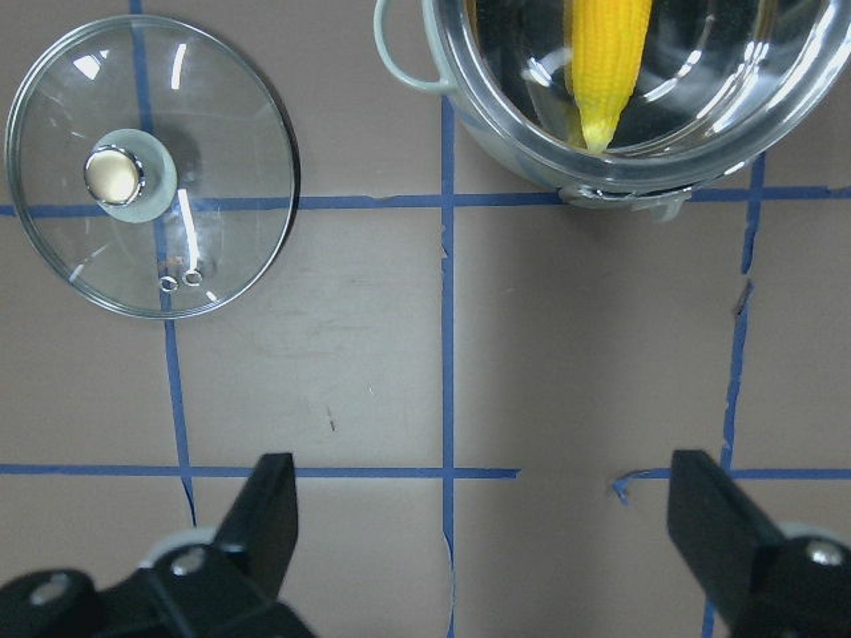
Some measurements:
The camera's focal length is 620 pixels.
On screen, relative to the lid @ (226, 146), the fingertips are lower.
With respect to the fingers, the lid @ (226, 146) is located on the left.
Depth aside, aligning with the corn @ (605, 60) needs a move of 0.09 metres to the right and 0.15 metres up.
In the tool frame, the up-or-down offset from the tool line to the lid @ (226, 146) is 0.10 metres up.
